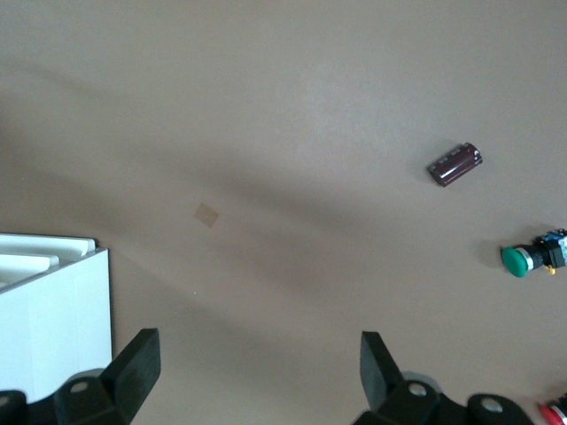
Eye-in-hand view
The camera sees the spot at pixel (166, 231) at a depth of 47.6 centimeters.
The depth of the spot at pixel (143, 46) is 43.2 centimeters.
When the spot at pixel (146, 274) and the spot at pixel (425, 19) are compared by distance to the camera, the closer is the spot at pixel (425, 19).
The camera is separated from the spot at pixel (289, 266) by 46.5 centimeters.
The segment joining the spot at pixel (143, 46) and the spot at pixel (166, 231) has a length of 24.2 centimeters.
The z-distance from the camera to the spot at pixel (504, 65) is 39.1 centimeters.
